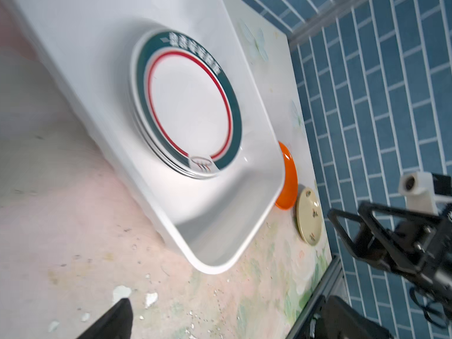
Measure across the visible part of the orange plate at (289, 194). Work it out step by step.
Physical size ≈ 13.5 cm
Opposite edges: (286, 209), (289, 151)
Apparent size = √((289 − 286)² + (209 − 151)²) = 58 px
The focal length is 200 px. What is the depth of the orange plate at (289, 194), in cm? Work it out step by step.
Distance = focal length × physical size ÷ apparent size = 200 × 13.5 ÷ 58 = 46.6 cm
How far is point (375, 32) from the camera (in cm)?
55.1
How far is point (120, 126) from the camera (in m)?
0.23
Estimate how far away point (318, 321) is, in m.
0.49
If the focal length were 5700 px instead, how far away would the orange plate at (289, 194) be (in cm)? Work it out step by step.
Distance = focal length × physical size ÷ apparent size = 5700 × 13.5 ÷ 58 = 1326.7 cm
